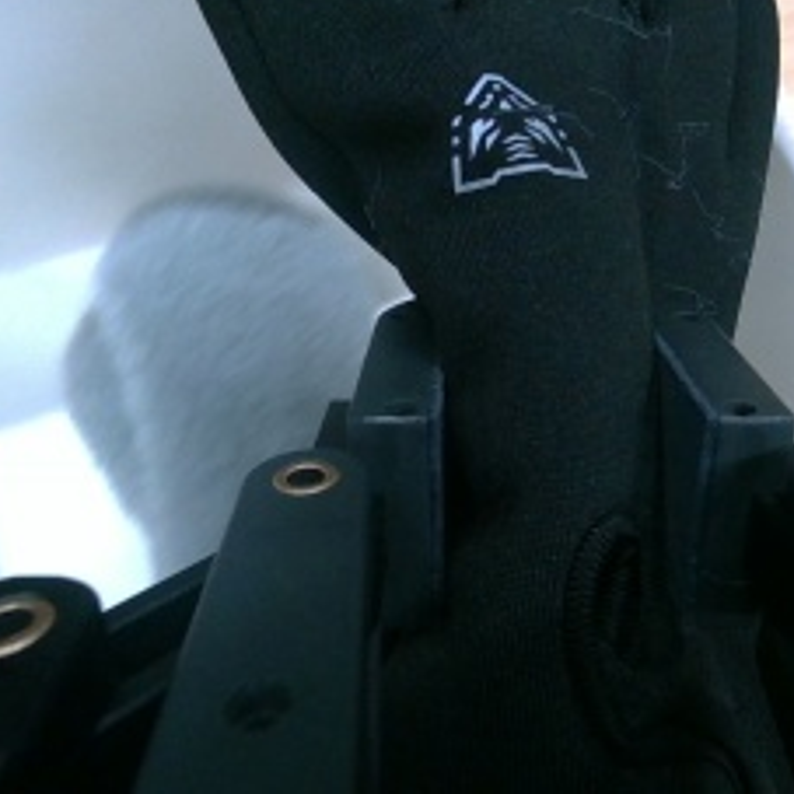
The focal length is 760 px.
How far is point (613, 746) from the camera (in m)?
0.08
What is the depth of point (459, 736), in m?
0.08
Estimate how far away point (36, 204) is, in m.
0.24
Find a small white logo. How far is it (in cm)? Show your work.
Position in the image: (508, 138)
Opposite edges: (452, 136), (556, 123)
Size in the image = sqrt((556 - 452)**2 + (136 - 123)**2) = 105 px
True size ~ 1.3 cm
Distance from the camera = focal length * true size / size in the image = 760 * 1.3 / 105 = 9.4 cm
